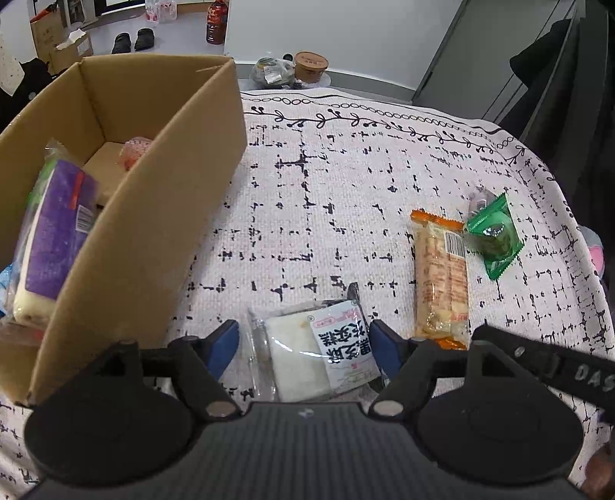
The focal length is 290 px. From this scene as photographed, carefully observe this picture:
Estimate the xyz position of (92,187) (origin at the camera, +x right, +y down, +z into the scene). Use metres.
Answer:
(-0.148, -0.048, 0.155)

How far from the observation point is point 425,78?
110.6 centimetres

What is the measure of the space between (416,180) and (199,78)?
0.197 meters

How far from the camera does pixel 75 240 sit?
4.94 inches

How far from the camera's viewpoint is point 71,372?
0.068m

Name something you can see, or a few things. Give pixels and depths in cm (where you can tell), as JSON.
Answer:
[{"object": "floor", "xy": [131, 39]}, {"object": "open cardboard box", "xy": [154, 215], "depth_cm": 11.1}, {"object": "white snack packet", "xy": [308, 354], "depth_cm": 13.2}, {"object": "purple roll", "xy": [54, 239]}]

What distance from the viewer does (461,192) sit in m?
0.250

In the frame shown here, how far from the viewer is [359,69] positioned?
1098mm

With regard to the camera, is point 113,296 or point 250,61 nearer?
point 113,296

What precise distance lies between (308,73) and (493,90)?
2.313 ft

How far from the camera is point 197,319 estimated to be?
0.547ft

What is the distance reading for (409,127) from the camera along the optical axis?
0.282 meters

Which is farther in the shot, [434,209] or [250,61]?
[250,61]

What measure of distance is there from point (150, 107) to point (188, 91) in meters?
0.044

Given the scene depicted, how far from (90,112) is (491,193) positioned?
1.264 feet

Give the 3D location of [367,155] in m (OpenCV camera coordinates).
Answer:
(0.059, -0.094, 0.251)

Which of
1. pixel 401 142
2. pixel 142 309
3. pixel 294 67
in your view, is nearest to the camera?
pixel 142 309

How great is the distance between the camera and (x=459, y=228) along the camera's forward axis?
7.83 inches
